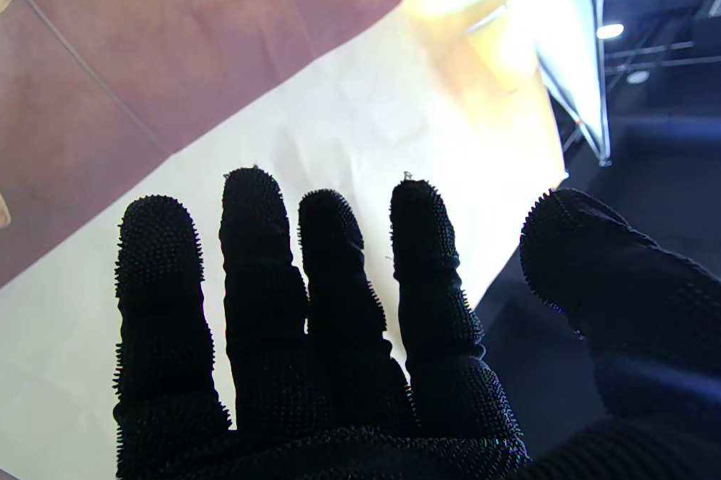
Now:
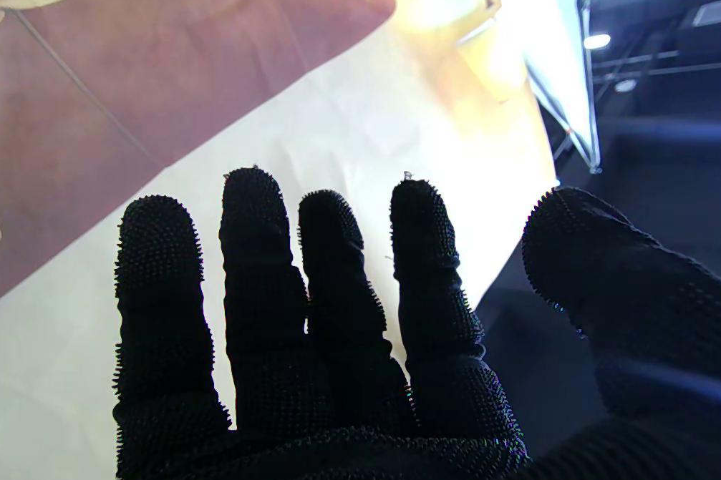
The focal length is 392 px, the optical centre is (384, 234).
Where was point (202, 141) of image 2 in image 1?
[209, 128]
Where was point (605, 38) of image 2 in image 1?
[618, 28]
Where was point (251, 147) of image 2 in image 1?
[258, 133]
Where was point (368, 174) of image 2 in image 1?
[374, 163]
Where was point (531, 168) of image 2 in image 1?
[538, 160]
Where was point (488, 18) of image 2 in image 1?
[500, 5]
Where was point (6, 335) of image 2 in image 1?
[16, 317]
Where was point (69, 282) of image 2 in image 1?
[77, 266]
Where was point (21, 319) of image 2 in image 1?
[30, 302]
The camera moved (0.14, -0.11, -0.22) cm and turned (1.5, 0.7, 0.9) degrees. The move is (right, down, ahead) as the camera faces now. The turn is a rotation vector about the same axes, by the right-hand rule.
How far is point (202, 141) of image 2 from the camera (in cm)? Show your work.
In image 1: (209, 128)
Lens distortion: small
Without the rotation = (209, 128) rotated by (-1.5, -0.7, -0.9) degrees = (203, 141)
Disparity in x = 203 - 202 = 1 px, too small to triangulate
Depth by eye ≈ 74.0 cm
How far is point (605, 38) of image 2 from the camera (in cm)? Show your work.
In image 1: (618, 28)
Lens distortion: small
Without the rotation = (618, 28) rotated by (-1.5, -0.7, -0.9) degrees = (605, 39)
Disparity in y = 39 - 38 = 1 px, too small to triangulate
Depth by eye ≈ 336.6 cm
